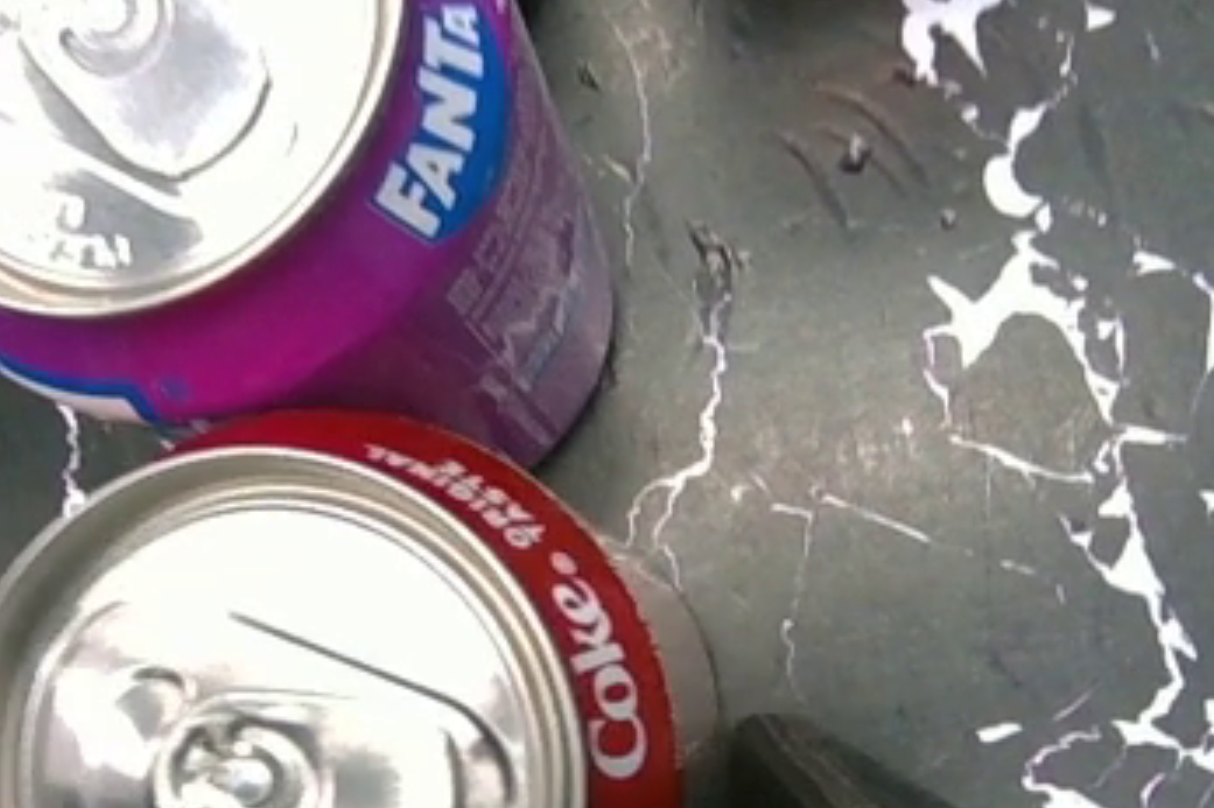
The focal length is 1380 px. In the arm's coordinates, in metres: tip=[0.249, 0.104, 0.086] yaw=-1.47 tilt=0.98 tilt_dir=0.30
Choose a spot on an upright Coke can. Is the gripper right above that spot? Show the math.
Upright Coke can: pixel (267, 767)
Spot straight below the gripper: (368, 741)
Offset right in the picture ≈ 0.006 m (as if seen from straight overhead; perspective puts the point's pixel left of the landing spot)
Offset up in the picture ≈ -0.001 m
Picture right, in the arm's axes = (cos(yaw), sin(yaw)) = (cos(-1.47), sin(-1.47)) = (0.101, -0.995)
Picture up, in the arm's axes = (-sin(yaw), cos(yaw)) = (0.995, 0.101)
Move = offset right · picture right + offset up · picture up = 0.006 · (0.101, -0.995) + (-0.001) · (0.995, 0.101) = (0.000, -0.006) m
Goal = tip + move = (0.249, 0.104) + (0.000, -0.006) = (0.249, 0.098) m
Distance to move = √(0.000² + (-0.006)²) = 0.006 m
Lined up (within 0.02 m)? 0.006 < 0.02, so yes
